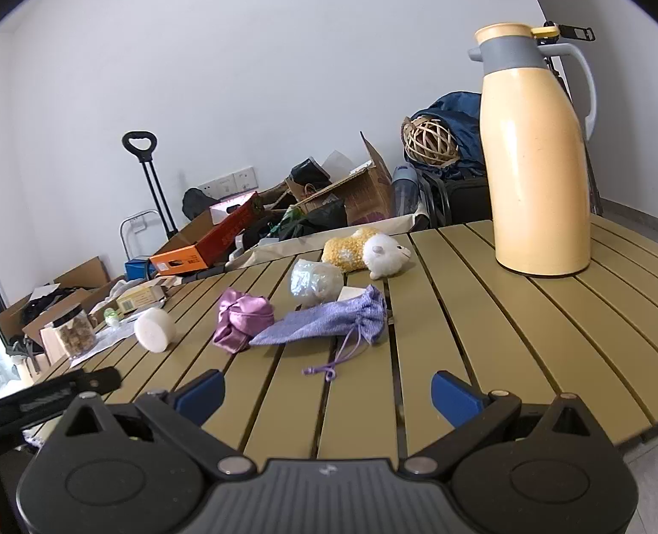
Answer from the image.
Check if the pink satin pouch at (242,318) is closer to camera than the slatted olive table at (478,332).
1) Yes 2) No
2)

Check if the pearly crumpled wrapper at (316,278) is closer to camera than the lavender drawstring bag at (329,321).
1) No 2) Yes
1)

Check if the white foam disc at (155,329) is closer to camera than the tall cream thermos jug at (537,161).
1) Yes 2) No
2)

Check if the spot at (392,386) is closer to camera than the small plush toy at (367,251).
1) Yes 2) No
1)

